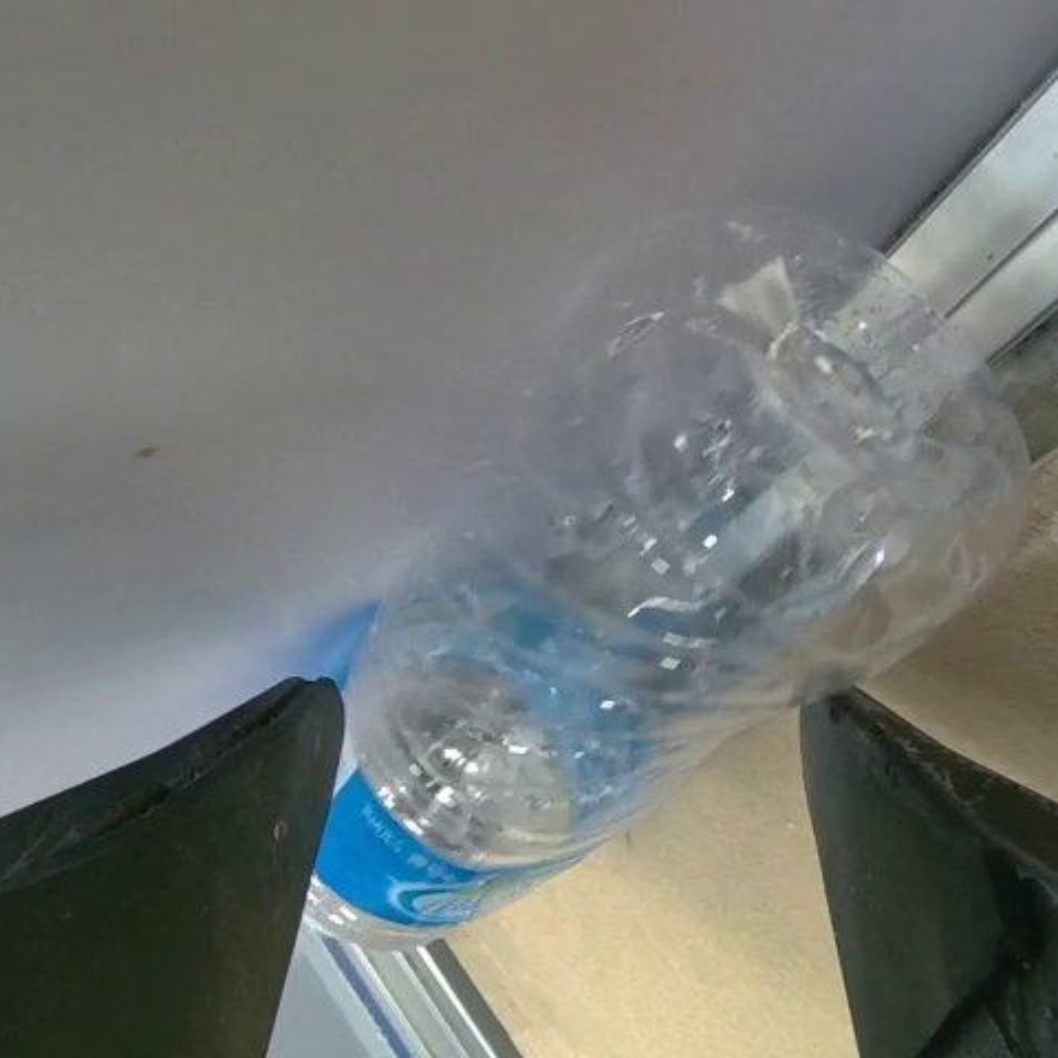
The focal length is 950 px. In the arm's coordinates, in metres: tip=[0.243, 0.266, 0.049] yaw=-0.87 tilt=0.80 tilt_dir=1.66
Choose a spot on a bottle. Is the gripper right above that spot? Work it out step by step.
Bottle: pixel (748, 508)
Going straight down, the gripper lands at: (568, 692)
Gap right in the image ≈ 0.031 m
Gap up in the image ≈ 0.040 m
Image right, in the arm's axes = (cos(yaw), sin(yaw)) = (cos(-0.87), sin(-0.87)) = (0.645, -0.764)
Image up, in the arm's axes = (-sin(yaw), cos(yaw)) = (0.764, 0.645)
Move = gap right * image right + gap up * image up = 0.031 * (0.645, -0.764) + 0.040 * (0.764, 0.645) = (0.051, 0.002) m
Target = tip + move = (0.243, 0.266) + (0.051, 0.002) = (0.294, 0.268) m
Distance to move = sqrt(0.051^2 + 0.002^2) = 0.051 m
Lined up (within 0.02 m)? 0.051 >= 0.02, so no
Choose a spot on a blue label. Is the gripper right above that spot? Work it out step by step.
Blue label: pixel (384, 871)
Going straight down, the gripper lands at: (568, 692)
Gap right in the image ≈ -0.030 m
Gap up in the image ≈ -0.042 m
Image right, in the arm's axes = (cos(yaw), sin(yaw)) = (cos(-0.87), sin(-0.87)) = (0.645, -0.764)
Image up, in the arm's axes = (-sin(yaw), cos(yaw)) = (0.764, 0.645)
Move = gap right * image right + gap up * image up = -0.030 * (0.645, -0.764) + (-0.042) * (0.764, 0.645) = (-0.051, -0.004) m
Target = tip + move = (0.243, 0.266) + (-0.051, -0.004) = (0.192, 0.262) m
Distance to move = sqrt((-0.051)^2 + (-0.004)^2) = 0.051 m
Lined up (within 0.02 m)? 0.051 >= 0.02, so no
